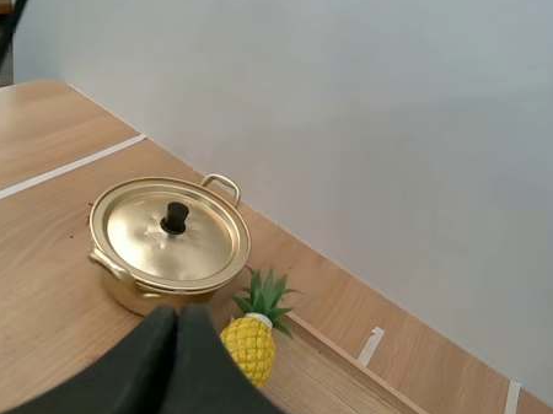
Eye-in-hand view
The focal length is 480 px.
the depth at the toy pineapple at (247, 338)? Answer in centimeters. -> approx. 42.5 centimeters
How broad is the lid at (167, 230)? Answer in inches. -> approx. 6.5 inches
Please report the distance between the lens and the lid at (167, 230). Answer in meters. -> approx. 0.492 meters
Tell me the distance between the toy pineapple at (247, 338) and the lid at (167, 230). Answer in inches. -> approx. 5.5 inches
